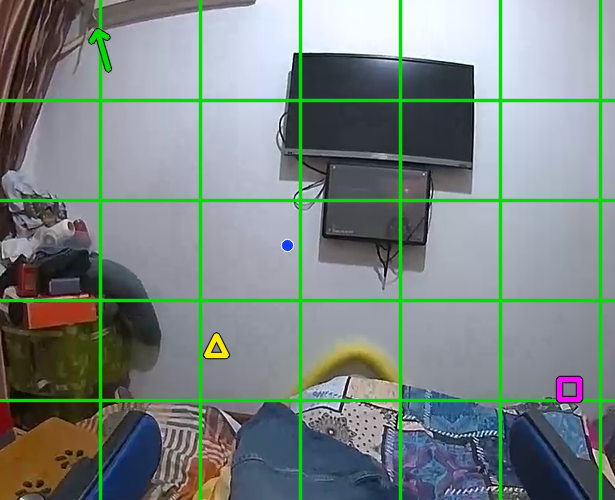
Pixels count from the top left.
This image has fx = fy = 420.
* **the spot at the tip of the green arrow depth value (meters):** 1.7
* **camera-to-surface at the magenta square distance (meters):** 1.5
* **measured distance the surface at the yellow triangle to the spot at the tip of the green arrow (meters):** 1.7
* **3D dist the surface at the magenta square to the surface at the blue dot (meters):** 1.4
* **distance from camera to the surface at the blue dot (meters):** 1.6
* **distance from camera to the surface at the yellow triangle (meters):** 1.7
